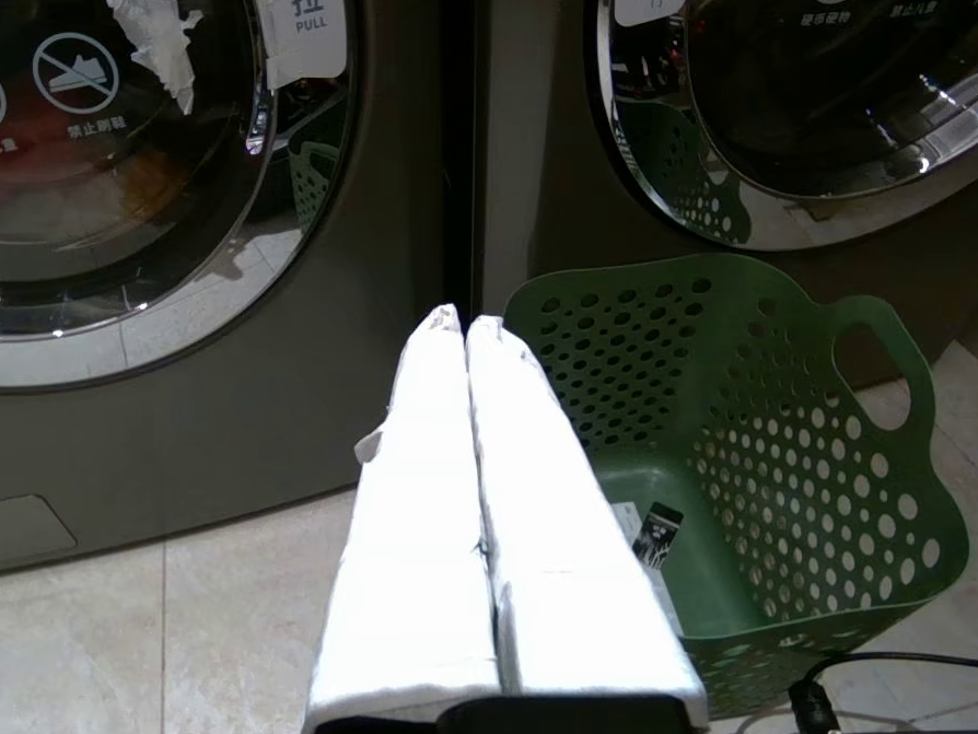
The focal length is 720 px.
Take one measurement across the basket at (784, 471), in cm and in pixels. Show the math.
Real size ≈ 36.8 cm
Endpoints: (671, 258), (872, 638)
Apparent size = √((872 - 671)² + (638 - 258)²) = 430 px
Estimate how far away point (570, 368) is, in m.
0.787
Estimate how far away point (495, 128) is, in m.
0.597
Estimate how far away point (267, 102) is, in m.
0.530
